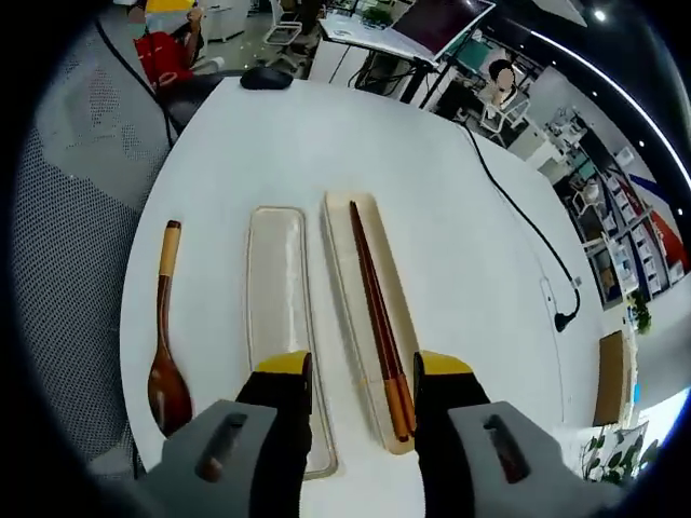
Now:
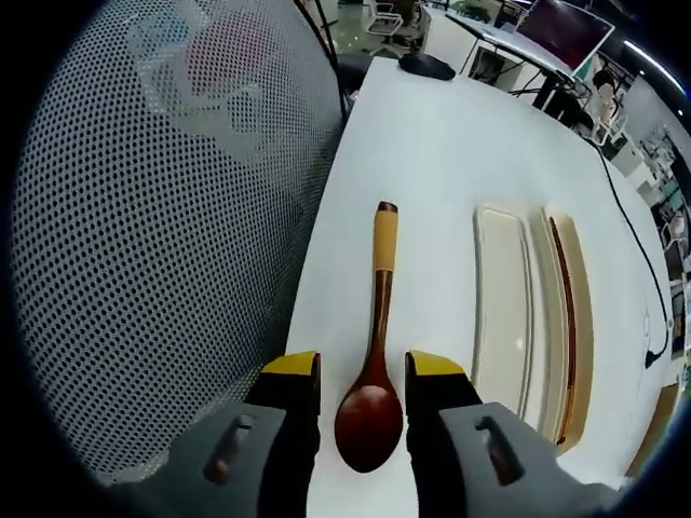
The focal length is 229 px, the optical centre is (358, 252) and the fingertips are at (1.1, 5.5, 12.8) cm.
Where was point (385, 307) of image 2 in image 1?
[163, 304]
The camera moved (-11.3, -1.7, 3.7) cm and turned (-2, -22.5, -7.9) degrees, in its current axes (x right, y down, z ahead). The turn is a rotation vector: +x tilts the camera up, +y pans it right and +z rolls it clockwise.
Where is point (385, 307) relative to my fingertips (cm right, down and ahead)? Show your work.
In image 1: (163, 304)
Lens distortion: too large to triangulate
Estimated depth ≈ 14.0 cm
Right of the camera = (x − centre x) × depth ÷ focal length = (385 − 358) × 14.0 ÷ 229 = 1.7 cm
Down from the camera = (y − centre y) × depth ÷ focal length = (307 − 252) × 14.0 ÷ 229 = 3.4 cm
From the fingertips = (right, down, depth) − fingertips = (1.7, 3.4, 14.0) − (1.1, 5.5, 12.8) = (0.6, -2.1, 1.2) cm
Would closing now pinch that exact spot? no
